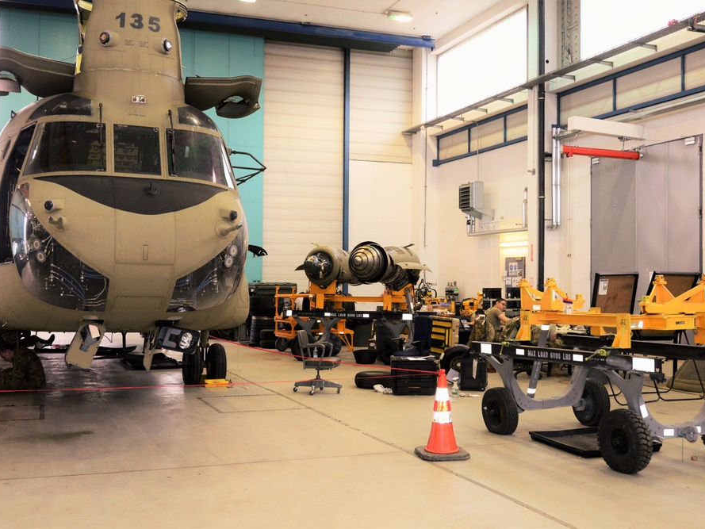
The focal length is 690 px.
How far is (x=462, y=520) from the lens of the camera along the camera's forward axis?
13.5 ft

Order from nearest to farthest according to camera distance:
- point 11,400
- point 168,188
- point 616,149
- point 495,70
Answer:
1. point 168,188
2. point 11,400
3. point 616,149
4. point 495,70

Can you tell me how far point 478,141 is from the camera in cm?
2075

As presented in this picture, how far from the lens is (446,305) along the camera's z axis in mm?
17627

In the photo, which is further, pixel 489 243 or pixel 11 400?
pixel 489 243

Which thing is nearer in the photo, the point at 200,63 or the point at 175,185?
the point at 175,185

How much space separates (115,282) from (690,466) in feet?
16.4

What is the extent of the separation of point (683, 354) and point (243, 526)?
374 centimetres

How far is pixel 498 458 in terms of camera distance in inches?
223

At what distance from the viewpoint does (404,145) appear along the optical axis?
932 inches

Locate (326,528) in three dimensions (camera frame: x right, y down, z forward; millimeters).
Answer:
(-149, 1503, 3949)

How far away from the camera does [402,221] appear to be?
929 inches

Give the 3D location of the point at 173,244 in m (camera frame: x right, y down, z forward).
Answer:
(-1.59, -0.18, 6.14)

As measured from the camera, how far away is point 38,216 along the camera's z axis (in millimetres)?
6020

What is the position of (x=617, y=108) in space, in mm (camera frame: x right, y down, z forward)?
(5935, -3503, 15721)

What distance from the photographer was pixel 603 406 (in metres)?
6.85

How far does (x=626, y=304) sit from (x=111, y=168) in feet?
17.0

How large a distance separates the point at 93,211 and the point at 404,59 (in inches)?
765

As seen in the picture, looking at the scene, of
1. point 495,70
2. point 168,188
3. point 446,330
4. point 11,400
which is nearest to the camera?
point 168,188

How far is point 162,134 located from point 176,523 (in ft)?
14.1

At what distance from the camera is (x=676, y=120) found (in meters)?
14.2

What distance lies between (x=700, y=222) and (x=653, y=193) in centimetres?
137

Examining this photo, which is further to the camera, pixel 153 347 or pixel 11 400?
pixel 11 400
